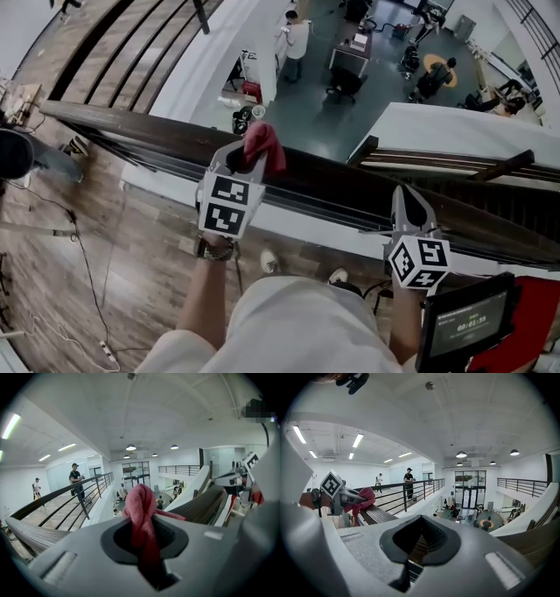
how far the surface at 476,444 from the surface at 434,472
No need to be exact. Write numbers in words.

twelve feet

Tell me how far it is between the surface at 447,470 and the surface at 477,451. No need to be exact. Write numbers in words.

eleven feet

How much distance separates the camera from the surface at 477,451? No need to be exact. Write numbers in words.

fourteen feet

Who's farther from the camera here, the surface at 426,497 or the surface at 434,472?

the surface at 434,472

Could you work out the distance between the surface at 426,497 and the surface at 448,475? No need to be exact. Write numbers in words.

sixteen feet

camera to the surface at 448,475 distance pls
No need to be exact. Write numbers in words.

twenty-three feet

How far off is the surface at 447,470 from whoever took this picture? No need to be exact. Write numbers in words.

twenty-three feet

whats closer to the camera the surface at 476,444 or the surface at 472,475

the surface at 476,444

